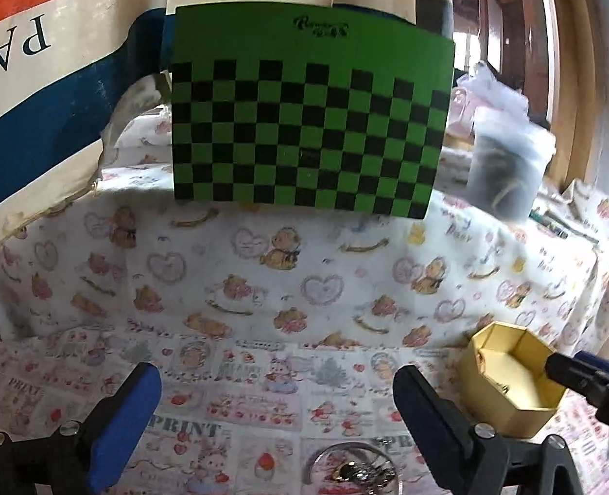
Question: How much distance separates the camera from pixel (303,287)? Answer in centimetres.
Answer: 24.4

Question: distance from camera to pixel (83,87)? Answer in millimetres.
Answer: 157

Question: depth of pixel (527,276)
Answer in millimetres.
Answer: 251

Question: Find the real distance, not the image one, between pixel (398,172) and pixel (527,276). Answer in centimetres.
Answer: 20.2

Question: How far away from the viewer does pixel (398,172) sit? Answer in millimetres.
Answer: 184

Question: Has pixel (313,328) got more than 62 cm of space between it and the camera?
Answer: no

